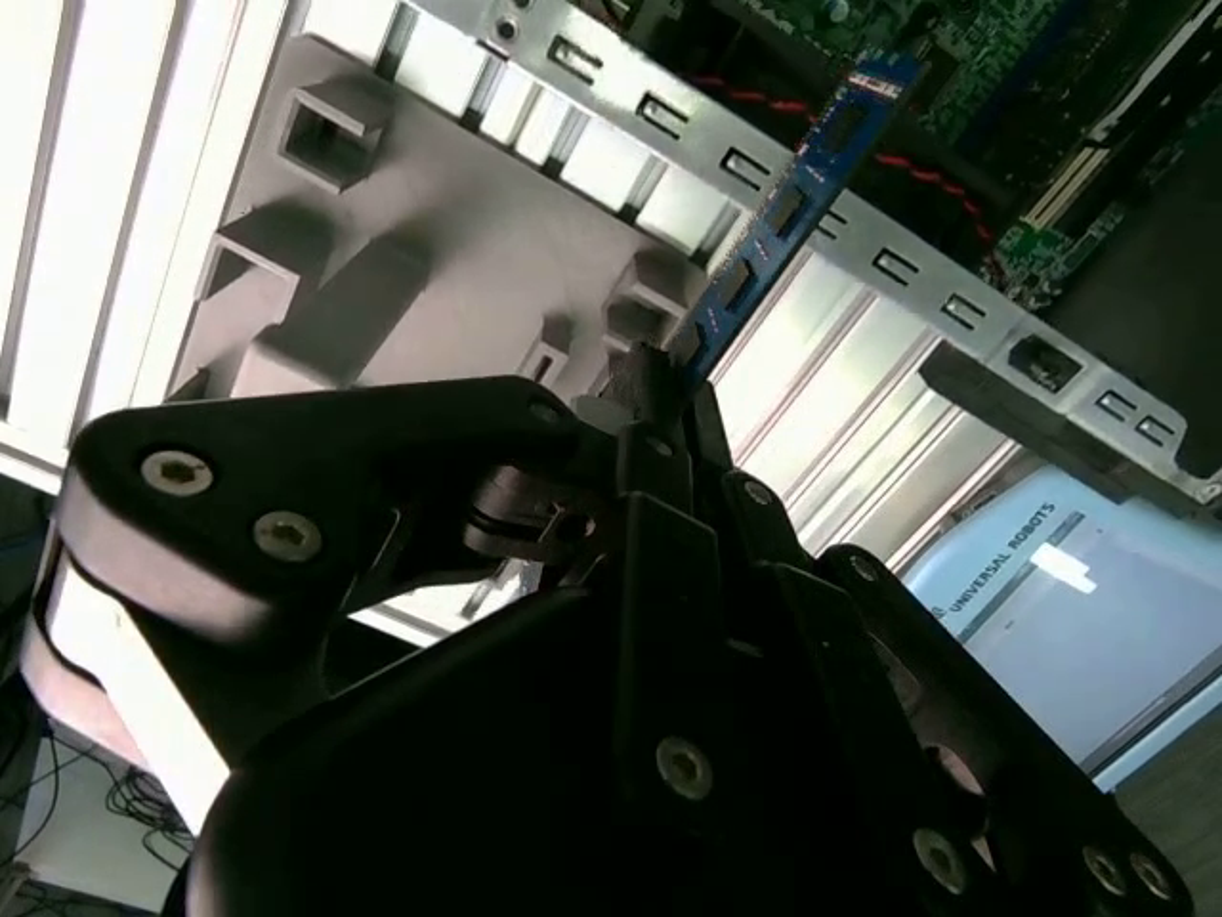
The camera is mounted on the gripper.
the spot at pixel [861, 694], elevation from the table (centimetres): 29.0
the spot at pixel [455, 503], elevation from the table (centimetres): 26.0
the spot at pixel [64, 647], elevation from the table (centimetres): 29.1
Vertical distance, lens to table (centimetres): 34.7
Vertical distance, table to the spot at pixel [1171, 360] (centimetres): 8.9
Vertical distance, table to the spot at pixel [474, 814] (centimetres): 31.1
